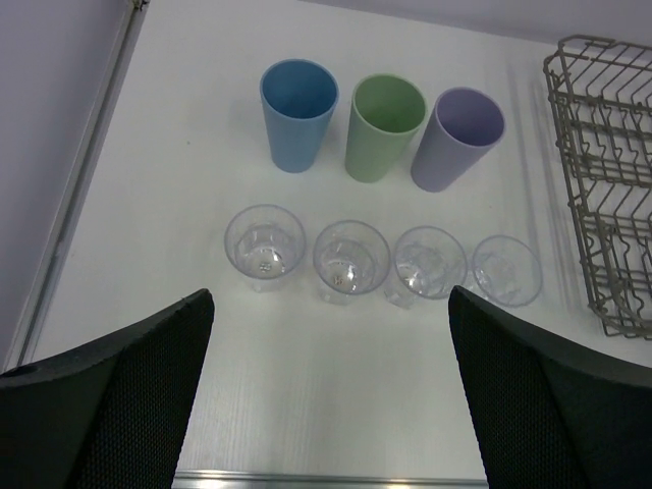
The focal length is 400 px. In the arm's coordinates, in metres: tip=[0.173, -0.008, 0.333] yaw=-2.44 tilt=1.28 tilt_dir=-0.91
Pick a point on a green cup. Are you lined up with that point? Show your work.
Green cup: at (388, 106)
Spot straight below the gripper: (289, 375)
Error right in the picture ~ 0.108 m
Error up in the picture ~ 0.313 m
Picture right, in the arm's axes = (cos(yaw), sin(yaw)) = (cos(-2.44), sin(-2.44)) = (-0.764, -0.645)
Picture up, in the arm's axes = (-sin(yaw), cos(yaw)) = (0.645, -0.764)
Move = error right * picture right + error up * picture up = 0.108 * (-0.764, -0.645) + 0.313 * (0.645, -0.764) = (0.119, -0.309) m
Target = tip + move = (0.173, -0.008) + (0.119, -0.309) = (0.292, -0.317) m
Length of the move = sqrt(0.119**2 + (-0.309)**2) = 0.331 m
Lined up (within 0.02 m)? 0.331 >= 0.02, so no
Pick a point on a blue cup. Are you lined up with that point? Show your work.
Blue cup: at (297, 87)
Spot straight below the gripper: (289, 375)
Error right in the picture ~ -0.006 m
Error up in the picture ~ 0.323 m
Picture right, in the arm's axes = (cos(yaw), sin(yaw)) = (cos(-2.44), sin(-2.44)) = (-0.764, -0.645)
Picture up, in the arm's axes = (-sin(yaw), cos(yaw)) = (0.645, -0.764)
Move = error right * picture right + error up * picture up = -0.006 * (-0.764, -0.645) + 0.323 * (0.645, -0.764) = (0.213, -0.243) m
Target = tip + move = (0.173, -0.008) + (0.213, -0.243) = (0.386, -0.251) m
Length of the move = sqrt(0.213**2 + (-0.243)**2) = 0.323 m
Lined up (within 0.02 m)? 0.323 >= 0.02, so no
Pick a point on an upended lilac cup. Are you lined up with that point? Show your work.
Upended lilac cup: at (465, 126)
Spot straight below the gripper: (289, 375)
Error right in the picture ~ 0.212 m
Error up in the picture ~ 0.301 m
Picture right, in the arm's axes = (cos(yaw), sin(yaw)) = (cos(-2.44), sin(-2.44)) = (-0.764, -0.645)
Picture up, in the arm's axes = (-sin(yaw), cos(yaw)) = (0.645, -0.764)
Move = error right * picture right + error up * picture up = 0.212 * (-0.764, -0.645) + 0.301 * (0.645, -0.764) = (0.032, -0.367) m
Target = tip + move = (0.173, -0.008) + (0.032, -0.367) = (0.205, -0.375) m
Length of the move = sqrt(0.032**2 + (-0.367)**2) = 0.368 m
Lined up (within 0.02 m)? 0.368 >= 0.02, so no
